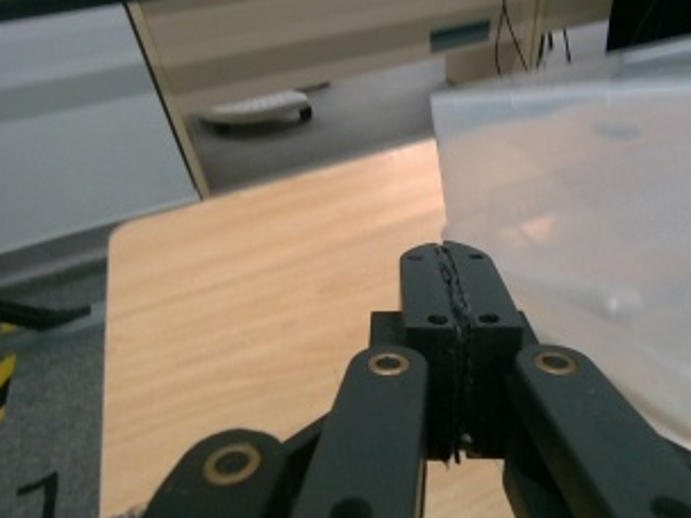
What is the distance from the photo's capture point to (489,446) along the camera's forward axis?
8.2 centimetres

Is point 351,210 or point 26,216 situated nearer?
point 351,210

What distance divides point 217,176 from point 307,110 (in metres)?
0.495

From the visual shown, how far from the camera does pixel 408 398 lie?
6.5cm

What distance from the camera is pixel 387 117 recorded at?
1.967 m

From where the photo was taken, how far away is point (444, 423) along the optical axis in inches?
3.20

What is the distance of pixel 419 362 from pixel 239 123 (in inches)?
82.47

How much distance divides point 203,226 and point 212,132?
164.7 centimetres

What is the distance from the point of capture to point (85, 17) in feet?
3.875

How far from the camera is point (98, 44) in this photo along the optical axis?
1.220 meters

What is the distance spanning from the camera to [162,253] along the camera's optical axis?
463 mm

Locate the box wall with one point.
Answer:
[683,237]

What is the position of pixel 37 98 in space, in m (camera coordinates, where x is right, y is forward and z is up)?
(-0.733, 1.243, 0.384)

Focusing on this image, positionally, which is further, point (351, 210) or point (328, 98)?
point (328, 98)

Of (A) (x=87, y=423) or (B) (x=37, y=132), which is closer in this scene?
(A) (x=87, y=423)

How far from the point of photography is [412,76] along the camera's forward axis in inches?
88.32

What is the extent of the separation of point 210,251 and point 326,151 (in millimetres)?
1411

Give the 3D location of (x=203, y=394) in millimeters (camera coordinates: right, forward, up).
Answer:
(-94, 340, -91)
